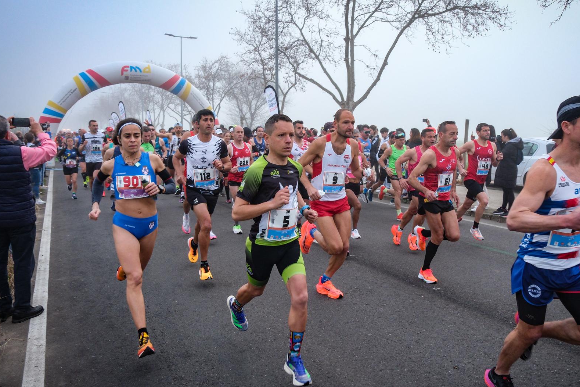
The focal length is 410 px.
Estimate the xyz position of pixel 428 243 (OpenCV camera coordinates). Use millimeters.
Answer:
(1918, 697, 5615)

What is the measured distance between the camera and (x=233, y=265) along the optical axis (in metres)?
6.56

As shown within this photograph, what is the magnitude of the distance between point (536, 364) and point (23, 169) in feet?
17.7

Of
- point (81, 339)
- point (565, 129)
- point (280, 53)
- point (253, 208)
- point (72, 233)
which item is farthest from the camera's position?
point (280, 53)

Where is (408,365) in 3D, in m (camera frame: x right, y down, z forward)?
(1.00, 1.45, 3.41)

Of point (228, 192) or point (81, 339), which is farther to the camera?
point (228, 192)

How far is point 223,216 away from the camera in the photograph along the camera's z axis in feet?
35.8

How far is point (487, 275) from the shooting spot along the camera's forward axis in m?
5.66

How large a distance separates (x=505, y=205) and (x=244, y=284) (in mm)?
7576

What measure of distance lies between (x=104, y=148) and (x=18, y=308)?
915 cm

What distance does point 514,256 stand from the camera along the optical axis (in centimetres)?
661

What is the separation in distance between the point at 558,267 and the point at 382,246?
4939 millimetres

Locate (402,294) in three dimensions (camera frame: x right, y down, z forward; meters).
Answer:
(1.40, 1.25, 5.07)

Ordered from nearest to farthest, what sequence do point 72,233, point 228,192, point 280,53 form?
point 72,233 < point 228,192 < point 280,53

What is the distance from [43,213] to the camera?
12.0 metres

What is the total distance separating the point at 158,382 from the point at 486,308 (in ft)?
11.4

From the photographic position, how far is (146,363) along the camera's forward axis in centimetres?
371

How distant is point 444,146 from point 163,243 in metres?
5.41

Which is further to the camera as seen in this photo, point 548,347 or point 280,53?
point 280,53

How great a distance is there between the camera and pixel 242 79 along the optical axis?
39.3m

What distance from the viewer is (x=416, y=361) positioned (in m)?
3.48

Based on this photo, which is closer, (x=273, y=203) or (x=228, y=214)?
(x=273, y=203)

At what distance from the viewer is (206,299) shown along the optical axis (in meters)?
5.15
